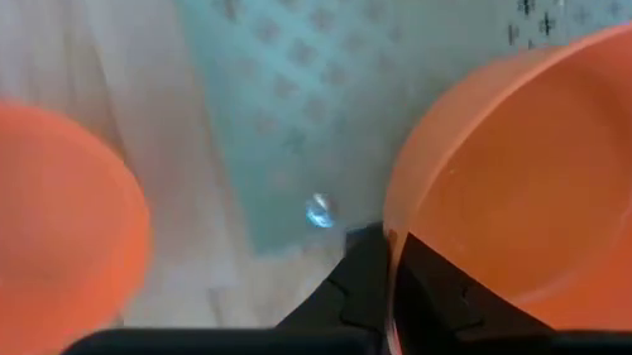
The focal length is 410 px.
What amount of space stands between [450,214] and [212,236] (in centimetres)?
15.9

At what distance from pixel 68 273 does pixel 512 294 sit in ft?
0.738

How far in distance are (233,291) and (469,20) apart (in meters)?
0.236

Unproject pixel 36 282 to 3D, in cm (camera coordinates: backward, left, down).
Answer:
(-23.1, 14.9, 5.6)

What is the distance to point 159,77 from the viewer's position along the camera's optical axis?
228 millimetres

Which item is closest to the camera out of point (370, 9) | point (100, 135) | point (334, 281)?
point (334, 281)

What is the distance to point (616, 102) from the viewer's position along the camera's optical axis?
0.128 metres

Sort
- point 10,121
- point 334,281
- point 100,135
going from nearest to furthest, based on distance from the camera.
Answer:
point 334,281 → point 10,121 → point 100,135

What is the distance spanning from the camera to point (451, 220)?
138 millimetres

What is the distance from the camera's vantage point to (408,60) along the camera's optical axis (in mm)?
263

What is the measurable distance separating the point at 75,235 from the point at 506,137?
222 mm

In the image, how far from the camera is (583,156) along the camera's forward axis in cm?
13.8

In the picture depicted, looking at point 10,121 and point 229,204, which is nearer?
point 10,121

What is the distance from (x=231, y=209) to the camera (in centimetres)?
25.3

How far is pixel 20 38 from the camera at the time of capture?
0.687 feet

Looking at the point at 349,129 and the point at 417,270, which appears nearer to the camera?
the point at 417,270

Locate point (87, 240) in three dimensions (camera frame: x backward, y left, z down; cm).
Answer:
(-23.4, 12.4, 3.5)

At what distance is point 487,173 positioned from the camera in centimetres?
13.5

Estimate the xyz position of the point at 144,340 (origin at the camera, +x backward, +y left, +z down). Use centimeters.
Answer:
(-3.7, 1.5, 1.4)

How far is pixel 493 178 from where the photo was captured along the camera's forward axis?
13.7 centimetres

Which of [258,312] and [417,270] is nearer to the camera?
[417,270]

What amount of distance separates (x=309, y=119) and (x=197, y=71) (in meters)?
0.069

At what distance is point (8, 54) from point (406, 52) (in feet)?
0.705
